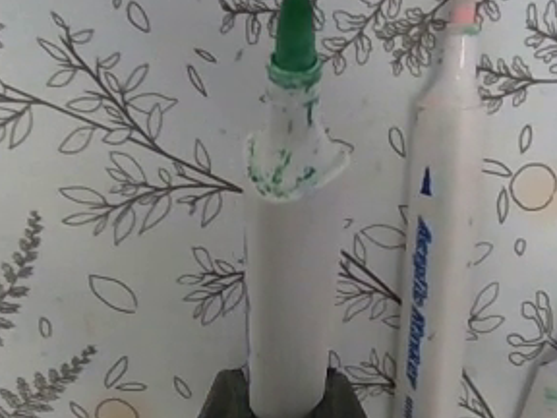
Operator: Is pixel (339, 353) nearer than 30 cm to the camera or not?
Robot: Yes
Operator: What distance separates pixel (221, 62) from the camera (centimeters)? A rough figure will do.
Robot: ~13 cm
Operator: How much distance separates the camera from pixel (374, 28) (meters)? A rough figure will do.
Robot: ~0.13 m
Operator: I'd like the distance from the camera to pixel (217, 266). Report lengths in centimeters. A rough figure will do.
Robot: ~14 cm
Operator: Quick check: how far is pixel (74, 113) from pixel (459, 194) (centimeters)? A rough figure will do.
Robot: ~7 cm
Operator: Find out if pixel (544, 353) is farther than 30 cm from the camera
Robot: No
